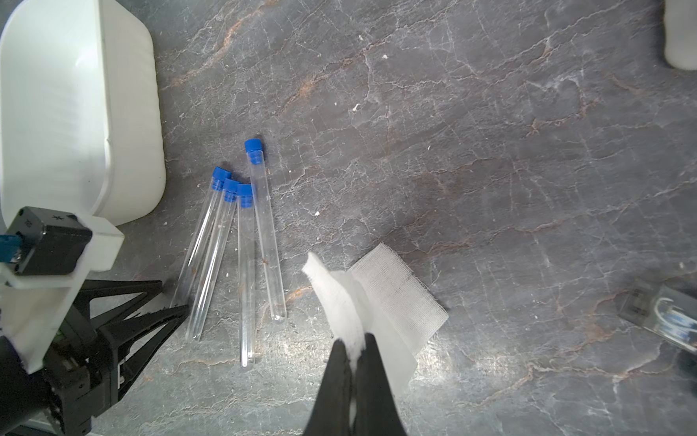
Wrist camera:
Prompt: How far from the camera would you say pixel (445,416) is? A rough figure will do.
Response: Its depth is about 0.21 m.

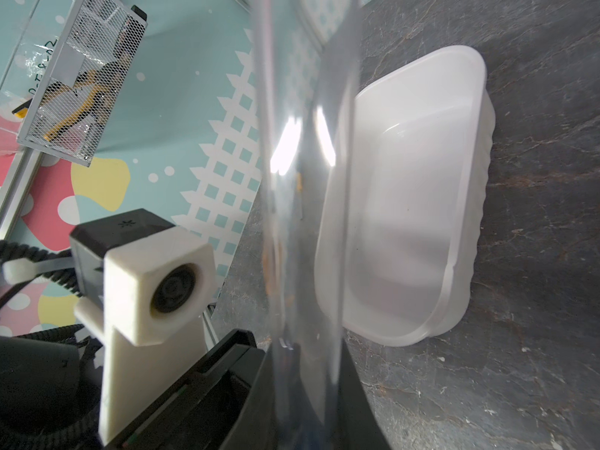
Prompt: How far from the camera would you say pixel (30,342) is? A rough figure will do.
Response: Its depth is about 0.14 m.

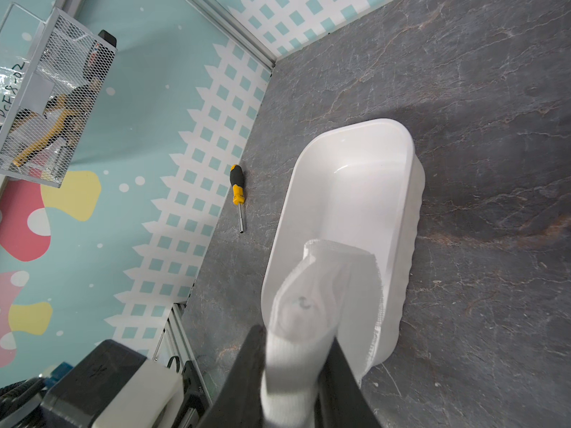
Prompt: How far from the camera would you say pixel (535,176) is? A rough figure will do.
Response: Its depth is about 0.20 m.

